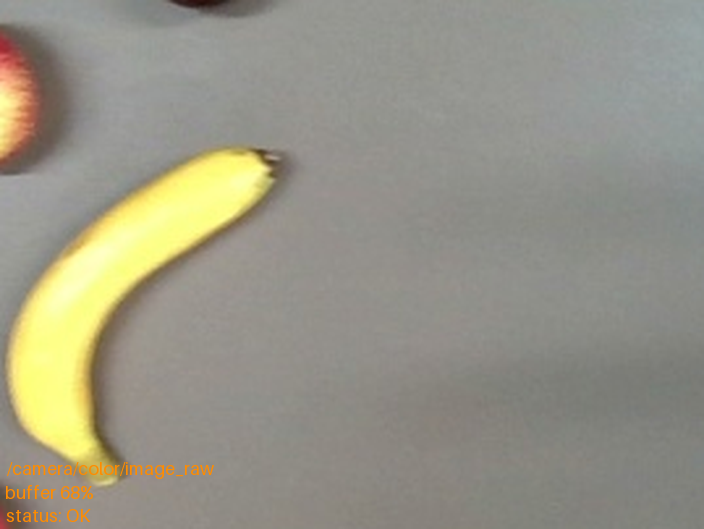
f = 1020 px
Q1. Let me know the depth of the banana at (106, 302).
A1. 486 mm.

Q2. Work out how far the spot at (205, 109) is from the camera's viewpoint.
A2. 511 mm.

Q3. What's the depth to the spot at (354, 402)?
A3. 530 mm.

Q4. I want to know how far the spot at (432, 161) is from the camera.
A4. 519 mm.

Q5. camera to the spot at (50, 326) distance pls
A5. 481 mm.

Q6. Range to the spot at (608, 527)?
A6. 543 mm.

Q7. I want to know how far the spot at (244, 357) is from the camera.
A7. 526 mm.

